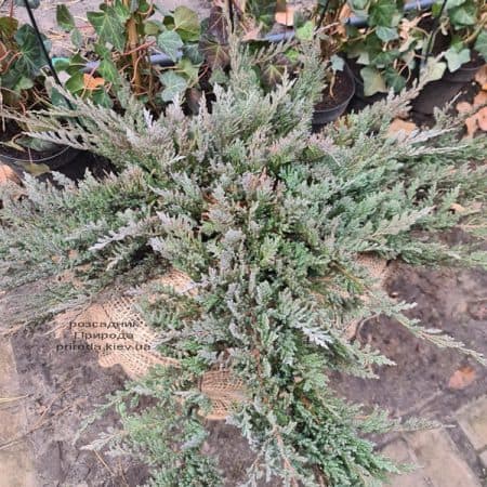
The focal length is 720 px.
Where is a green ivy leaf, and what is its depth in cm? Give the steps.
Position in the image: (29, 51)
Edge pixels: (24, 24), (34, 75)
Apparent span = √((34 − 24)² + (75 − 24)²) = 52 px
Physical span ≈ 8.0 cm
Distance = focal length × physical span ÷ apparent span = 720 × 8.0 ÷ 52 = 110.8 cm
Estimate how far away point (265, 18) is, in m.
1.147
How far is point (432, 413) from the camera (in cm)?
124.1
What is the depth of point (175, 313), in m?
0.964
